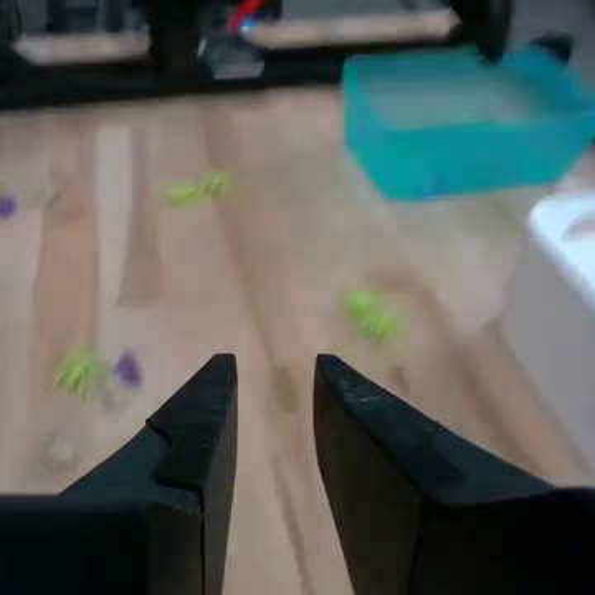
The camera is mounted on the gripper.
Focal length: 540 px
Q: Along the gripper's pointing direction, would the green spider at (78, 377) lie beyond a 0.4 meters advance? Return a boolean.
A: false
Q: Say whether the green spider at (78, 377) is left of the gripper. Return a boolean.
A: true
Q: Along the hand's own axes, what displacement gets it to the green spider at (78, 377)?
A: 0.101 meters to the left; 0.098 meters down; 0.177 meters forward
